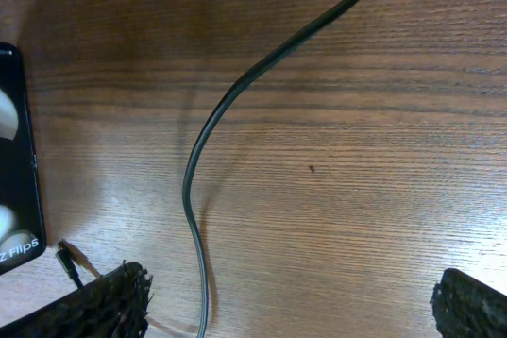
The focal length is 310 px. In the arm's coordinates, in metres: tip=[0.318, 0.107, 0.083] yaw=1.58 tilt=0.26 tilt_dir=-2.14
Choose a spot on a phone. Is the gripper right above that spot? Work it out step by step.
Phone: at (19, 216)
Spot straight below the gripper: (329, 184)
Error right in the picture ≈ -0.228 m
Error up in the picture ≈ -0.039 m
Picture right, in the arm's axes = (cos(yaw), sin(yaw)) = (cos(1.58), sin(1.58)) = (-0.009, 1.000)
Picture up, in the arm's axes = (-sin(yaw), cos(yaw)) = (-1.000, -0.009)
Move = error right × picture right + error up × picture up = -0.228 × (-0.009, 1.000) + (-0.039) × (-1.000, -0.009) = (0.041, -0.228) m
Target = tip + move = (0.318, 0.107) + (0.041, -0.228) = (0.359, -0.121) m
Distance to move = √(0.041² + (-0.228)²) = 0.232 m
Lined up (within 0.02 m)? 0.232 ≥ 0.02, so no
